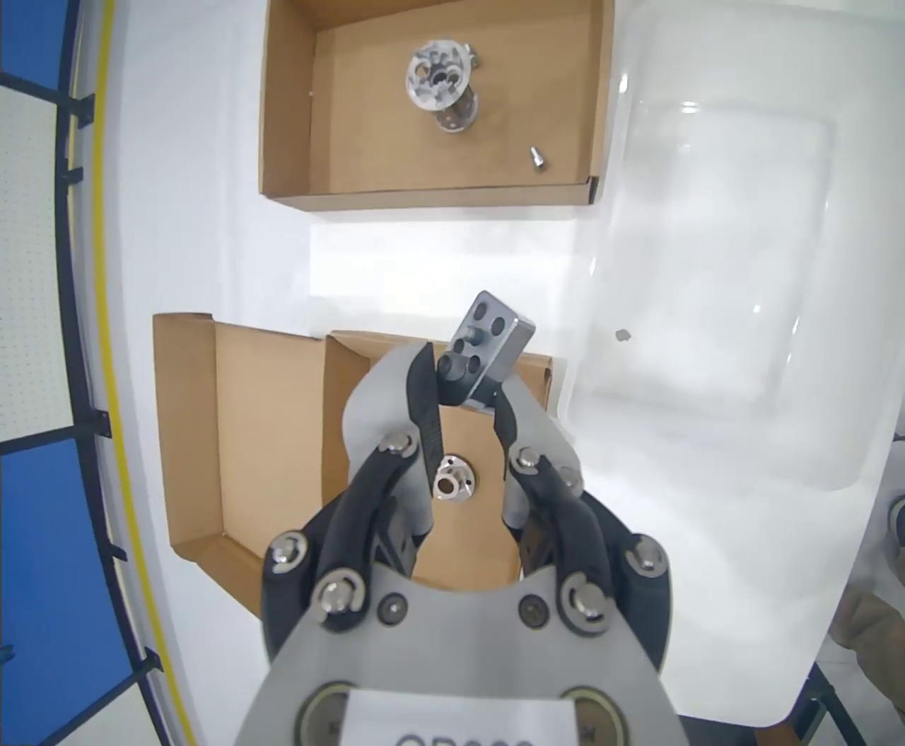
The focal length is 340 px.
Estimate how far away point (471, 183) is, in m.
0.321
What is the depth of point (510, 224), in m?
0.319
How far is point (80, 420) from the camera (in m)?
1.348
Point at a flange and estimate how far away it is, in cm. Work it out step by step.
Pixel: (450, 487)
Opposite edges: (452, 501), (460, 456)
Size in the image = √((460 − 452)² + (501 − 456)²) = 46 px
Actual size ≈ 5.1 cm
Depth = focal length × actual size ÷ size in the image = 340 × 5.1 ÷ 46 = 37.7 cm
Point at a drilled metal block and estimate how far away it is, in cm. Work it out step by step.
Pixel: (483, 348)
Opposite edges: (454, 406), (507, 307)
Size in the image = √((507 − 454)² + (406 − 307)²) = 112 px
Actual size ≈ 4.2 cm
Depth = focal length × actual size ÷ size in the image = 340 × 4.2 ÷ 112 = 12.8 cm
